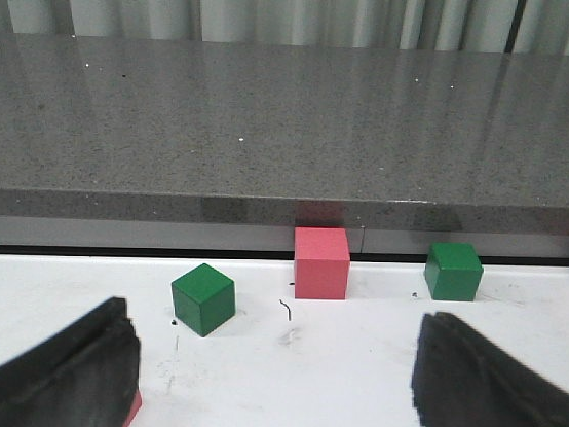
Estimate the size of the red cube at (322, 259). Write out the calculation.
True size ~ 8.2 cm
Endpoints: (322, 227), (322, 298)
Apparent size = 298 - 227 = 71 px
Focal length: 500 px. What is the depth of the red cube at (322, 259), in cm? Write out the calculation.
Depth = focal length * true size / apparent size = 500 * 8.2 / 71 = 57.7 cm
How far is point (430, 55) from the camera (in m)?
1.076
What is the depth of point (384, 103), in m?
0.842
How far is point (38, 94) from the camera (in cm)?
81.8
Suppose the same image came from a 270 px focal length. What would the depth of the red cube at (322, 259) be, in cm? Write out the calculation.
Depth = focal length * true size / apparent size = 270 * 8.2 / 71 = 31.2 cm
